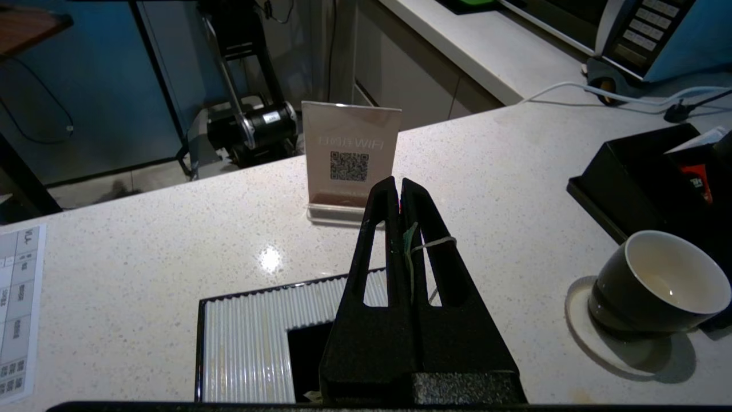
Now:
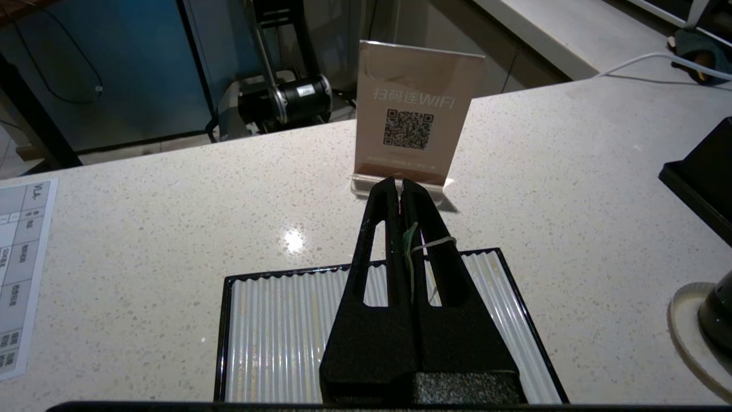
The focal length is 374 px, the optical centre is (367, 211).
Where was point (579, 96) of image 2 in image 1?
[505, 122]
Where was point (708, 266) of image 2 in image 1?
[600, 262]
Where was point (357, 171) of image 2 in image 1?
[311, 201]
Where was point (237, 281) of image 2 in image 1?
[208, 303]
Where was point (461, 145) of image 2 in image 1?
[402, 172]
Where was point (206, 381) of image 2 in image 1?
[189, 387]
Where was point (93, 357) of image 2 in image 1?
[91, 376]
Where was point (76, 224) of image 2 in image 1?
[67, 263]
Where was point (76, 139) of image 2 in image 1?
[46, 174]
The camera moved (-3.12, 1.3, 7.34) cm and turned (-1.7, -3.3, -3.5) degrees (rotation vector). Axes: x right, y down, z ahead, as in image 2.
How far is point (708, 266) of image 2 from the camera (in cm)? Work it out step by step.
Match in image 1: (600, 262)
Lens distortion: small
With the camera's turn undone = (600, 262) rotated by (1.7, 3.3, 3.5) degrees = (627, 268)
Disparity in x = 627 − 708 = -81 px
Pixels from centre = 627 − 367 = 260 px
Depth = (focal length × move right − pixels from centre × move ahead) / disparity = (374 × (-3.12) − 260 × 7.34) / (-81) = (-1166.88 − 1908.4) / (-81) = -3075.28 / (-81) = 38.0 cm
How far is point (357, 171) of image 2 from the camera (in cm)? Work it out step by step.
Match in image 1: (311, 201)
Lens distortion: small
With the camera's turn undone = (311, 201) rotated by (1.7, 3.3, 3.5) degrees = (334, 187)
Disparity in x = 334 − 357 = -23 px
Pixels from centre = 334 − 367 = -33 px
Depth = (focal length × move right − pixels from centre × move ahead) / disparity = (374 × (-3.12) − (-33) × 7.34) / (-23) = (-1166.88 − (-242.22)) / (-23) = -924.66 / (-23) = 40.2 cm
